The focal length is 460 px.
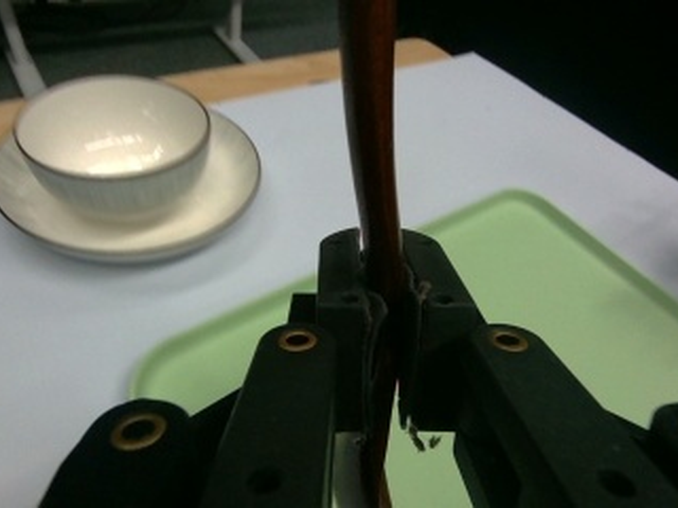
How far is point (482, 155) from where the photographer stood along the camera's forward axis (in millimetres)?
483

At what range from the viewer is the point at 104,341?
0.27 m

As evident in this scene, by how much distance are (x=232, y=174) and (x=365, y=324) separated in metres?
0.30

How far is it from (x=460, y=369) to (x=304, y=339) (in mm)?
28

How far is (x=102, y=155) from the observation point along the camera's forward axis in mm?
317

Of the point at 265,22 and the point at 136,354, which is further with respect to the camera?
the point at 265,22

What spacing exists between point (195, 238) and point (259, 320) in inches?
2.67

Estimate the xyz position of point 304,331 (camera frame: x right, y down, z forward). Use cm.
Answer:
(-0.6, 1.3, 7.5)

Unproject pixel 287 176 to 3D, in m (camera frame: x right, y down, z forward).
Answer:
(-0.045, -0.067, 0.399)

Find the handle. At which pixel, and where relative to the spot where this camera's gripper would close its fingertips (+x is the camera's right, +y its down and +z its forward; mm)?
(371, 191), offset (-3, -18, -37)

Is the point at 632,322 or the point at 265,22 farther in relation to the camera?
the point at 265,22

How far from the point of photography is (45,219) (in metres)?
0.29

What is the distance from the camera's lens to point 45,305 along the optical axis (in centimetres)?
27.4

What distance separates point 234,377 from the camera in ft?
0.87

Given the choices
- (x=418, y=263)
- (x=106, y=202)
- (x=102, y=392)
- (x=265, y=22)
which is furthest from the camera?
(x=265, y=22)

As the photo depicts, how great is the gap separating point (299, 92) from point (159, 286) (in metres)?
0.29

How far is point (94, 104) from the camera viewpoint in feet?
1.05

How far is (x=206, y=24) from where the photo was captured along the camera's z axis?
6.268 ft
